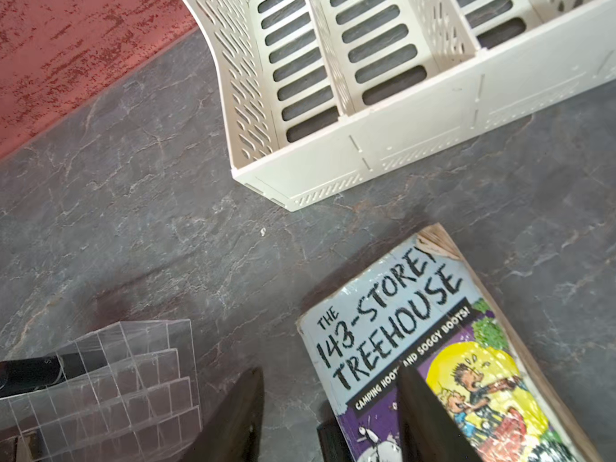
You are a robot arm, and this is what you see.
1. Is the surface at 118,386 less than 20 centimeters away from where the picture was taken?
No
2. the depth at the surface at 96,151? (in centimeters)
About 41.9 centimeters
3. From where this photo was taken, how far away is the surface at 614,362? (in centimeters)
About 17.5 centimeters
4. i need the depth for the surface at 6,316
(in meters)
About 0.424 meters
